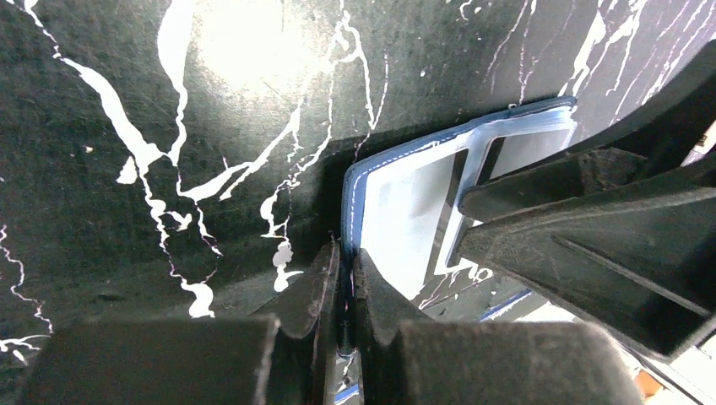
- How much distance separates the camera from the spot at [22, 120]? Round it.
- 8 cm
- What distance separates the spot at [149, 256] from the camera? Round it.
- 11 cm
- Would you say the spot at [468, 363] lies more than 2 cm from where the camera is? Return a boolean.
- True
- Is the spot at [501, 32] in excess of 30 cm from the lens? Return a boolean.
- False
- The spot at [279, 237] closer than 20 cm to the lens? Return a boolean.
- True
